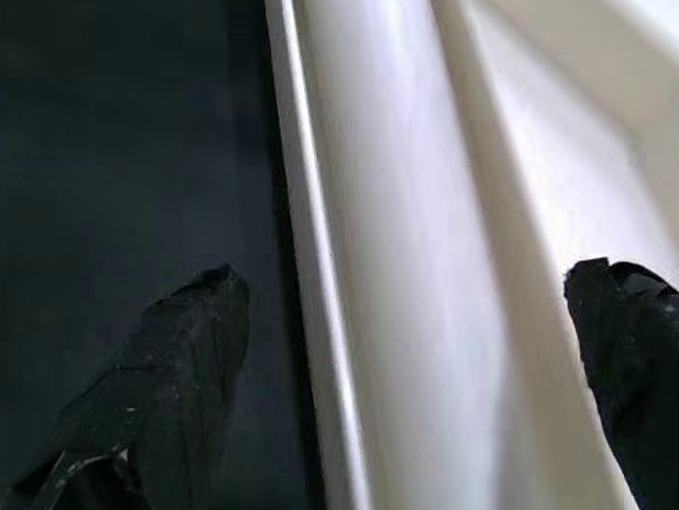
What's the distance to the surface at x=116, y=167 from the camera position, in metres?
0.165 metres
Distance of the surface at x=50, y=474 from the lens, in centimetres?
5.9 centimetres
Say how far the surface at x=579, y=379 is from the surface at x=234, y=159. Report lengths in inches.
4.6 inches
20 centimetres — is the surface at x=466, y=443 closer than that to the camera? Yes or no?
yes
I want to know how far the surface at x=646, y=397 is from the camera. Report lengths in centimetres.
7.7 centimetres
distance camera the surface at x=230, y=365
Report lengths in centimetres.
9.7 centimetres
